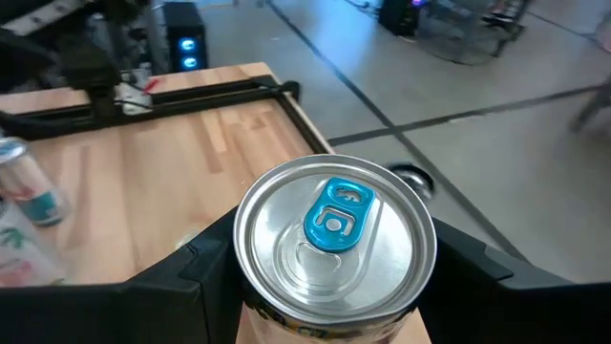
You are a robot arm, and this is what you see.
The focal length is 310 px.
**Work out how far the surface at (526, 49) is from the surface at (298, 166).**
14 feet

**Is the separation between the surface at (156, 34) and the camera under 4 feet? Reply YES or NO.**
NO

**How far is the surface at (330, 138) away from the can located at (333, 238)?**
6 feet

**Work out which of the surface at (199, 206) and the can located at (333, 238) is closer to the camera.**
The can located at (333, 238)

**dist the surface at (156, 34) to the surface at (199, 206)?**
5 feet

**For the log: distance between the surface at (242, 88) and the surface at (357, 102)?**
5 feet

**Between the surface at (357, 102) and the surface at (330, 138), which is at greater depth?**
The surface at (357, 102)

